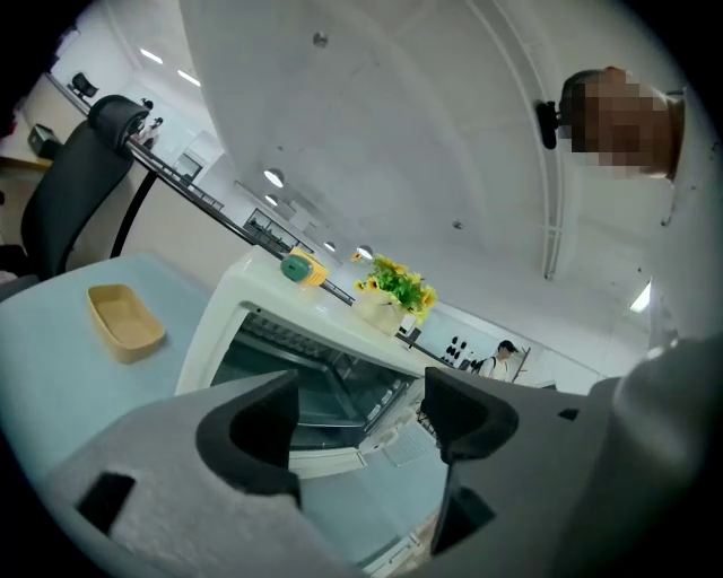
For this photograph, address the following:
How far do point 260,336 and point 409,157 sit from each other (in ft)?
10.825

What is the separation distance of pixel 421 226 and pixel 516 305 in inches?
104.35

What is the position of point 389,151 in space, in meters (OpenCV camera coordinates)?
(0.508, -2.388, 2.532)

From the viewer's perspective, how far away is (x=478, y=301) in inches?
118.54

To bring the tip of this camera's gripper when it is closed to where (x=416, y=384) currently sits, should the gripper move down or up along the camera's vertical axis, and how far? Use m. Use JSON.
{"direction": "down", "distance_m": 0.137}

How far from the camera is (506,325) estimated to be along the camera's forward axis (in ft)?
8.143

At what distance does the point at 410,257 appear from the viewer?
15.037 ft

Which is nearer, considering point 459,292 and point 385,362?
point 385,362

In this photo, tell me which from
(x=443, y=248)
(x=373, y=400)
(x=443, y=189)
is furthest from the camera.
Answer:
(x=443, y=248)

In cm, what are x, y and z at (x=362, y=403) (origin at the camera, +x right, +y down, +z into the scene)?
(0.4, 26.2, 33.9)

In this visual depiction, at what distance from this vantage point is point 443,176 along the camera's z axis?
2.405m

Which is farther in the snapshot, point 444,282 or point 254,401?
point 444,282

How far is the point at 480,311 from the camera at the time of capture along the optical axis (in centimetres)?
291.0

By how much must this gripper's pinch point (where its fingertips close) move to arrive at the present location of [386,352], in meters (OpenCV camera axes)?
(0.025, 0.029, 0.093)

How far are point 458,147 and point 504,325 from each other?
3029 mm

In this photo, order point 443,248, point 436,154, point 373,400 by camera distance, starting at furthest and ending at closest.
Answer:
point 443,248 → point 436,154 → point 373,400

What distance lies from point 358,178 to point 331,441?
4.269 metres

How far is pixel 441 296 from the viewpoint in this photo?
360.5 centimetres

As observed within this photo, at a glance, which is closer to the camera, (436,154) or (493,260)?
(436,154)

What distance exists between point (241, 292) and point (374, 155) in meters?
3.645

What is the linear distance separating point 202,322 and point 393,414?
350 millimetres

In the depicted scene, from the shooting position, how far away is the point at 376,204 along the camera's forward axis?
4021 mm

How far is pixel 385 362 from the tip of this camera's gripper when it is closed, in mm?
110

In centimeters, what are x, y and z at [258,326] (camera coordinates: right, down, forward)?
(-23.5, 9.2, 35.3)

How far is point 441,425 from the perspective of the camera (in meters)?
0.062

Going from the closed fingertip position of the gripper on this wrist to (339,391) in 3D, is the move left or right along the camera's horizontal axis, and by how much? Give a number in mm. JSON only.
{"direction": "left", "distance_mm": 59}

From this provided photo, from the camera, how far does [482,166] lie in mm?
1825
